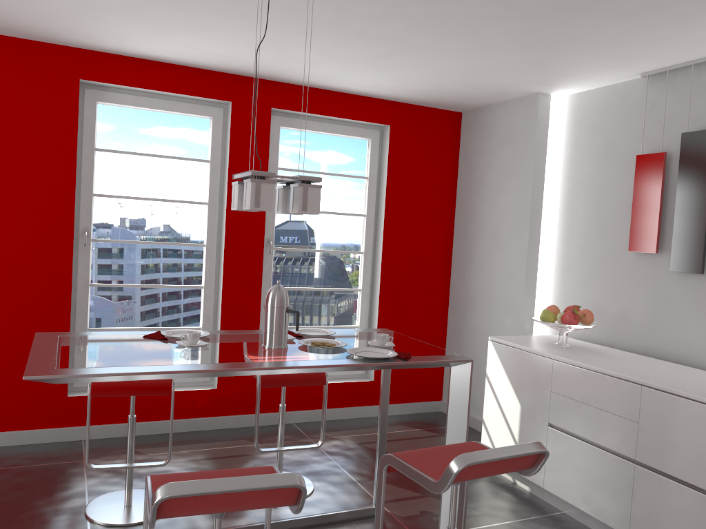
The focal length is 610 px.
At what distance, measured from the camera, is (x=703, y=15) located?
110 inches

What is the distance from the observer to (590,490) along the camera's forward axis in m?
3.24

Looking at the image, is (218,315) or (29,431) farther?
(218,315)

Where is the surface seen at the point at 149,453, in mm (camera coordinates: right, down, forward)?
(-1322, 1228, 3968)

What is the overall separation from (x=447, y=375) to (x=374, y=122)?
7.35ft

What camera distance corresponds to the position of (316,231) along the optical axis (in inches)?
193

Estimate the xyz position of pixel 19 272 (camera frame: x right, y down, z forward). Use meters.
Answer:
(-2.14, 0.05, 3.92)

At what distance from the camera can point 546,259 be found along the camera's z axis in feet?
15.0

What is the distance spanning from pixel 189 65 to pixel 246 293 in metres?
1.67

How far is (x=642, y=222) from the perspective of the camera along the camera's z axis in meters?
3.74

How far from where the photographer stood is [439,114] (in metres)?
5.15

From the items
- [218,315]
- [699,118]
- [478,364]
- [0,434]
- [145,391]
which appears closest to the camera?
[145,391]

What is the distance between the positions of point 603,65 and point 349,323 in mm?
2674

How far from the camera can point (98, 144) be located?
13.7 ft

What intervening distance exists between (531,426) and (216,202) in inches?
105

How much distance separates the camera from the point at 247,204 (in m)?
2.43

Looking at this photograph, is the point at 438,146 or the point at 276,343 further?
the point at 438,146

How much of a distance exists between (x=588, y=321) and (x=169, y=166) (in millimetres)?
3018

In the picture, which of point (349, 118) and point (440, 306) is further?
point (440, 306)

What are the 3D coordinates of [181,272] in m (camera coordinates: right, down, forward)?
(-1.25, 0.06, 4.47)

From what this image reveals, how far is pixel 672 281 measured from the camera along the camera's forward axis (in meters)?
3.61

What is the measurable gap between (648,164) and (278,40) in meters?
2.34

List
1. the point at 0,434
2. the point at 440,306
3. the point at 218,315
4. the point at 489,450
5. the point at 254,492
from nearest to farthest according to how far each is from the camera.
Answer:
1. the point at 254,492
2. the point at 489,450
3. the point at 0,434
4. the point at 218,315
5. the point at 440,306
